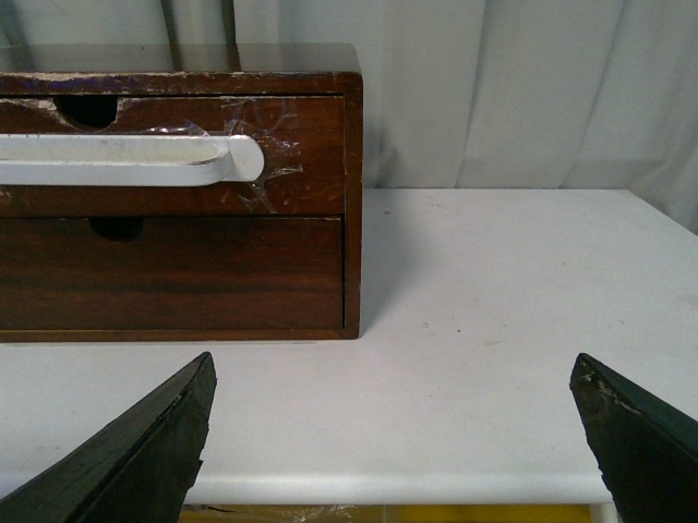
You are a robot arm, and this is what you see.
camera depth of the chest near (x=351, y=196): 30.2 centimetres
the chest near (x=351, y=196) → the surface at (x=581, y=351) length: 23.8 centimetres
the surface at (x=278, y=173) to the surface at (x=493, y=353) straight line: 22.8 centimetres
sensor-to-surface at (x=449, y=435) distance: 29.5 centimetres
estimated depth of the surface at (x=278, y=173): 29.2 centimetres
